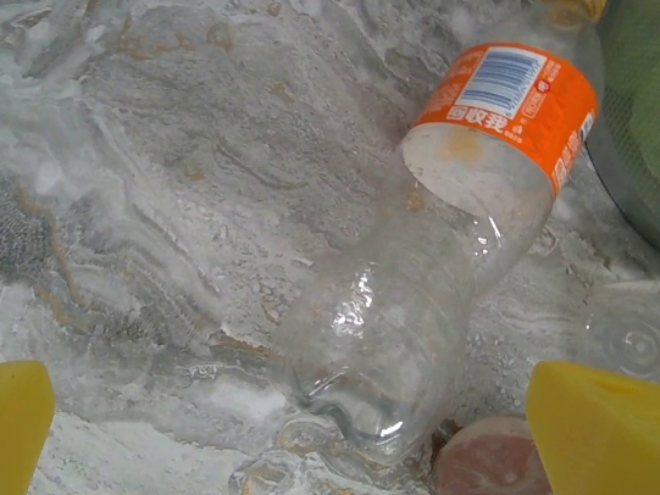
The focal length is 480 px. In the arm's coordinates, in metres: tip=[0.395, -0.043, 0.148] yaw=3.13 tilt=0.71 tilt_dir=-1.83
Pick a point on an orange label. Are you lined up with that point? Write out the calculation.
Orange label: pixel (517, 93)
Where the gripper would land if it went straight down: (228, 352)
Gap right in the picture ≈ 0.108 m
Gap up in the picture ≈ 0.102 m
Picture right, in the arm's axes = (cos(yaw), sin(yaw)) = (cos(3.13), sin(3.13)) = (-1.000, 0.012)
Picture up, in the arm's axes = (-sin(yaw), cos(yaw)) = (-0.012, -1.000)
Move = gap right × picture right + gap up × picture up = 0.108 × (-1.000, 0.012) + 0.102 × (-0.012, -1.000) = (-0.109, -0.101) m
Goal = tip + move = (0.395, -0.043) + (-0.109, -0.101) = (0.286, -0.144) m
Length of the move = √((-0.109)² + (-0.101)²) = 0.149 m
Lined up (within 0.02 m)? 0.149 ≥ 0.02, so no
